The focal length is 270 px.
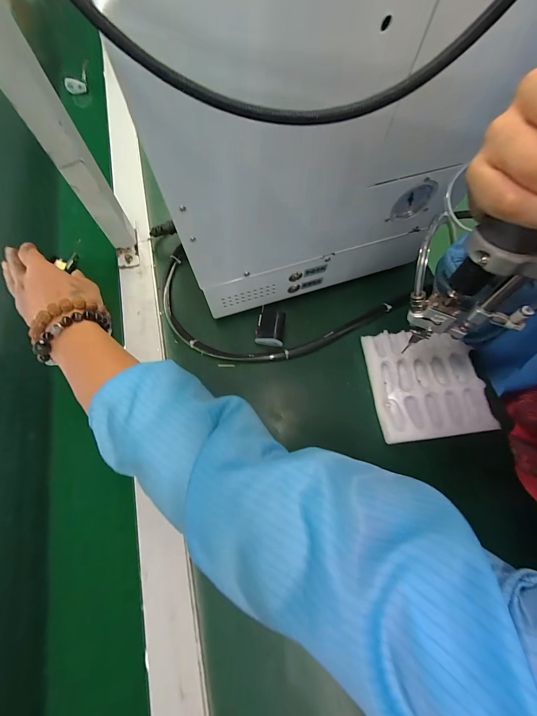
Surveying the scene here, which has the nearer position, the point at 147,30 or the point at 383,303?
the point at 147,30

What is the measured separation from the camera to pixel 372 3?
13.2 cm

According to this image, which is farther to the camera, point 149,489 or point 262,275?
point 262,275

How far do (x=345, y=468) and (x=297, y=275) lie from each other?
22.9 cm

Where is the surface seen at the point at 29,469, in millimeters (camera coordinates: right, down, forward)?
(-485, 228, 552)

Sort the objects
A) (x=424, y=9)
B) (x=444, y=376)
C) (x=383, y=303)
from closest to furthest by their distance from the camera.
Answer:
(x=424, y=9)
(x=444, y=376)
(x=383, y=303)

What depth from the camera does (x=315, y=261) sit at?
1.028 ft

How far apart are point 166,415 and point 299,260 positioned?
0.703 ft

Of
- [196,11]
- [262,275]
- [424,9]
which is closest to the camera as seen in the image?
[196,11]

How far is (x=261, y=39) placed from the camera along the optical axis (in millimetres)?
130

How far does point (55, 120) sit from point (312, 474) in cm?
38.2

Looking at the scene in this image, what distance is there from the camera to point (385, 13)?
13.7cm

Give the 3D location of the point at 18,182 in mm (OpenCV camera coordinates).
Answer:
(-360, -253, 391)

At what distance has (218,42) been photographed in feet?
0.413

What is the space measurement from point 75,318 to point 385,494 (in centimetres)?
30.7

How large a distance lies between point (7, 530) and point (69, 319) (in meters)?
0.469

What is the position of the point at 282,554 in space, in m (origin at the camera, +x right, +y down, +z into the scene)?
(0.007, 0.102, 0.141)

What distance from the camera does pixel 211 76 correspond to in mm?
136

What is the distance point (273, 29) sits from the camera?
128 millimetres

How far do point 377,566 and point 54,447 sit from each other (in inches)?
27.96

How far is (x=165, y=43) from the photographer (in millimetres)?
122

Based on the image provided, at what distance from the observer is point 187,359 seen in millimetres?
358

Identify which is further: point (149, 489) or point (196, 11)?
point (149, 489)
